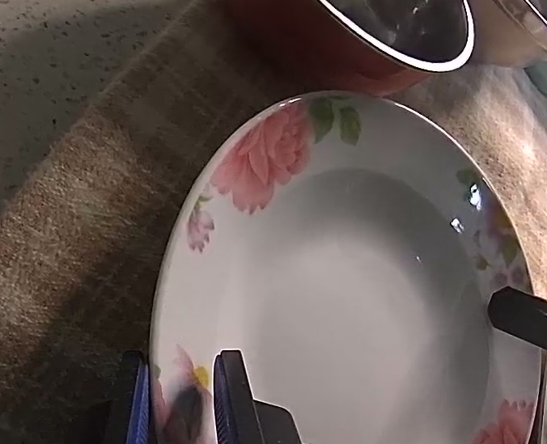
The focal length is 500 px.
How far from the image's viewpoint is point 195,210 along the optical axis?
127 millimetres

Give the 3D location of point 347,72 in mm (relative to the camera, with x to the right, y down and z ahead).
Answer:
(28, -53, 172)

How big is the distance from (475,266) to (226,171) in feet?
0.422

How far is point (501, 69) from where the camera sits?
32.3 centimetres

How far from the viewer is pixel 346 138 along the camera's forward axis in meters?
0.177

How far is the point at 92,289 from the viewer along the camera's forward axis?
140 millimetres

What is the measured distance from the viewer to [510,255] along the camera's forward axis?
0.207m

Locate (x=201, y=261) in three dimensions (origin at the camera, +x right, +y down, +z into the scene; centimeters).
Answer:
(-1.9, 1.1, 13.2)

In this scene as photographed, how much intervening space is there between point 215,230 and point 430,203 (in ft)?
0.342

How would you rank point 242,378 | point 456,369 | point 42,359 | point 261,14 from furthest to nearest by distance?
point 456,369 → point 261,14 → point 42,359 → point 242,378

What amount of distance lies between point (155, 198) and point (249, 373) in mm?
64

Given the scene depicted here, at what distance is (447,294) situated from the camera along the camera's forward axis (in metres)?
0.204

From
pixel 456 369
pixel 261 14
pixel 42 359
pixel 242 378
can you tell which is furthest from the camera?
pixel 456 369

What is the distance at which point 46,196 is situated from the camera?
0.447ft

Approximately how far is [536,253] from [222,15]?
0.761 ft

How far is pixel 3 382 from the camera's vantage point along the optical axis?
0.121m

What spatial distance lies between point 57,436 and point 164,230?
0.074m

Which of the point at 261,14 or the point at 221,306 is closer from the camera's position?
the point at 221,306

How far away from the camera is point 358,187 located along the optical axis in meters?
0.185

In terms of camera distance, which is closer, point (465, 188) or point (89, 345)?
point (89, 345)

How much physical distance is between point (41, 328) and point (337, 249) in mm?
105

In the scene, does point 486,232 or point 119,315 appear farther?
point 486,232

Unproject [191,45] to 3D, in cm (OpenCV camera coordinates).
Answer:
(-2.9, -6.7, 17.9)
